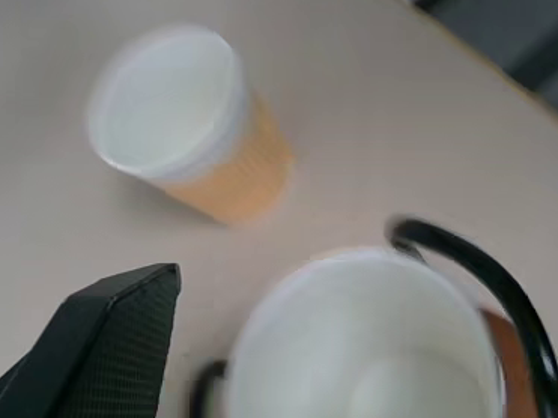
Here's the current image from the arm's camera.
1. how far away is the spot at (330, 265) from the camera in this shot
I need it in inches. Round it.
roughly 7in
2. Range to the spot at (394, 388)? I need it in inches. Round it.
roughly 10in
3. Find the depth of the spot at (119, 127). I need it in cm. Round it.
roughly 27cm
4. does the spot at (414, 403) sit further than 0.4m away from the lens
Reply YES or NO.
NO
